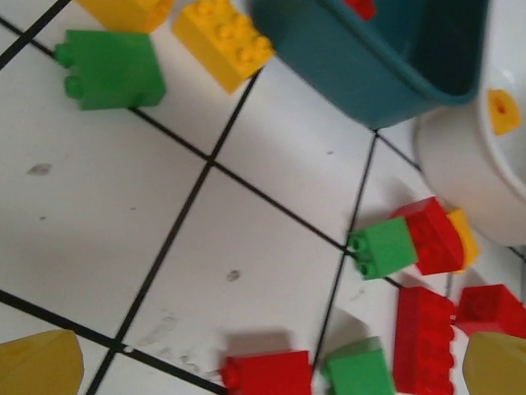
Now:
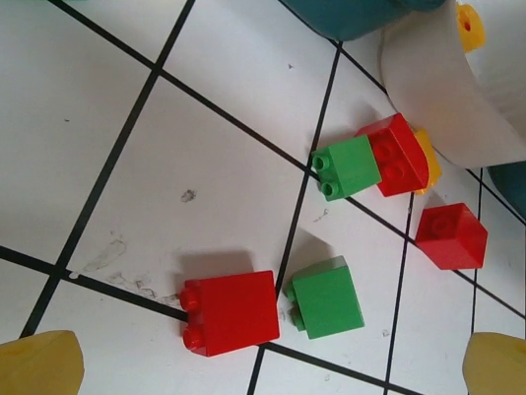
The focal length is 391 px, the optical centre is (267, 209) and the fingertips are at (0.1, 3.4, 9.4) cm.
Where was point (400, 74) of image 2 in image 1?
[435, 156]
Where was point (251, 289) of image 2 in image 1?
[288, 368]
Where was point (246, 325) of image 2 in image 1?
out of view
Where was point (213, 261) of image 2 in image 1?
[254, 339]
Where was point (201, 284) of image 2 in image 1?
[241, 361]
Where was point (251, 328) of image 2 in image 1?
out of view
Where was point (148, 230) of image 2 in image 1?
[196, 308]
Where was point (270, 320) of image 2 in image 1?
out of view
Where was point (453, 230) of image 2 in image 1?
[493, 312]
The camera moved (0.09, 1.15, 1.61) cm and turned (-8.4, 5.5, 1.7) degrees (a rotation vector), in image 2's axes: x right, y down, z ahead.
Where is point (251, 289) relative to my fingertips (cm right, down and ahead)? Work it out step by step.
In image 1: (288, 368)
Lens distortion: small, but the point shifts too little to triangulate reliably
Depth: about 17.5 cm
Right of the camera = (x - centre x) * depth / focal length = (251 - 267) * 17.5 / 391 = -0.7 cm
Down from the camera = (y - centre y) * depth / focal length = (289 - 209) * 17.5 / 391 = 3.6 cm
From the fingertips = (right, down, depth) - fingertips = (-0.7, 3.6, 17.5) - (0.1, 3.4, 9.4) = (-0.8, 0.2, 8.1) cm
Would the fingertips close on that exact spot? no
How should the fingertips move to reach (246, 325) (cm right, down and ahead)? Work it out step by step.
In image 1: out of view, so can't triangulate
Depth: about 17.0 cm
Right of the camera = (x - centre x) * depth / focal length = (246 - 267) * 17.0 / 391 = -0.9 cm
Down from the camera = (y - centre y) * depth / focal length = (325 - 209) * 17.0 / 391 = 5.0 cm
From the fingertips = (right, down, depth) - fingertips = (-0.9, 5.0, 17.0) - (0.1, 3.4, 9.4) = (-1.0, 1.6, 7.6) cm
Would the fingertips close on that exact spot? no
